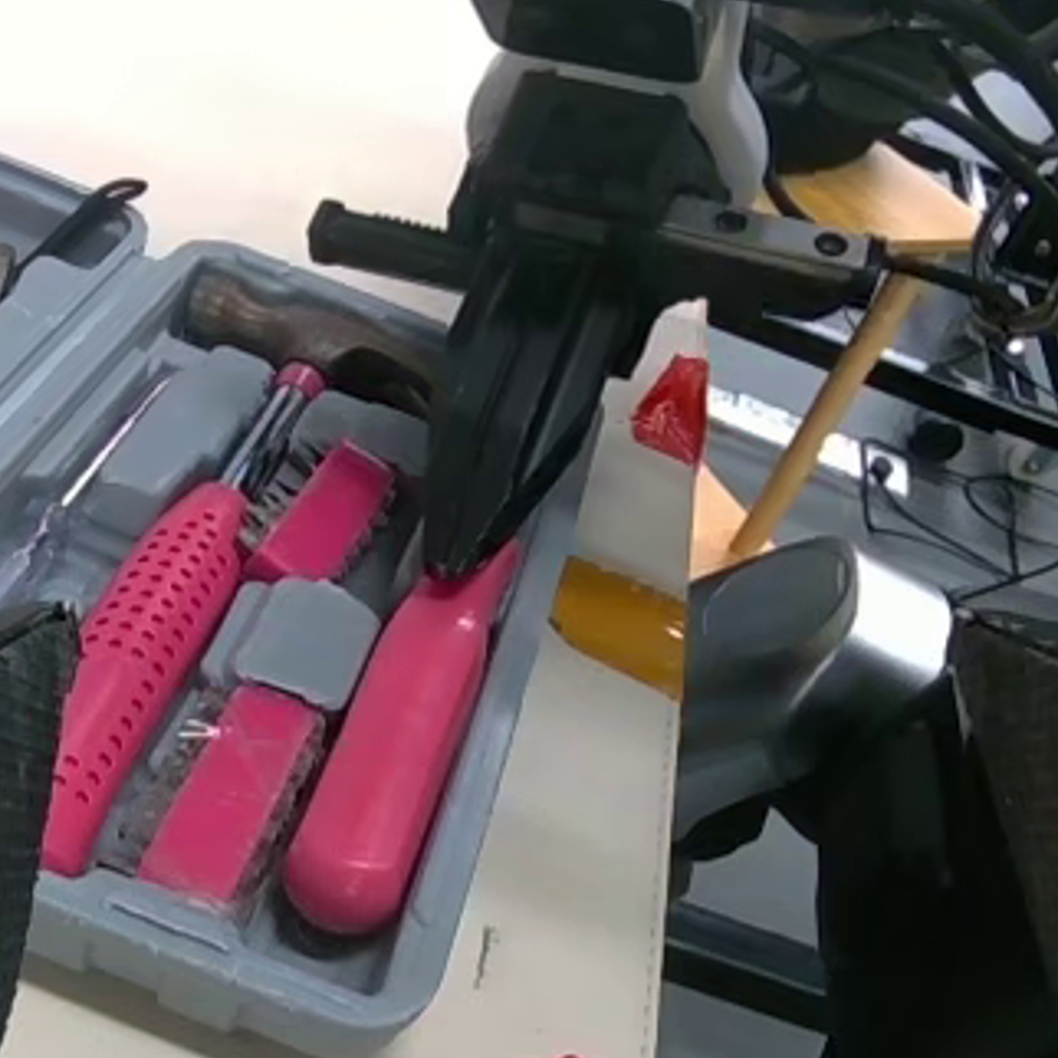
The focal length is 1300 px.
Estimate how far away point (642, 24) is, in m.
0.23
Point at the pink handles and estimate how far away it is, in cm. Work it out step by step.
Position in the image: (379, 727)
Opposite edges: (351, 709), (458, 751)
Apparent size = √((458 − 351)² + (751 − 709)²) = 115 px
Actual size ≈ 2.2 cm
Distance from the camera = focal length × actual size / apparent size = 1300 × 2.2 / 115 = 24.9 cm
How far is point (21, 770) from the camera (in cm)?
8.9
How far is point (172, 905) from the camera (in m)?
0.20
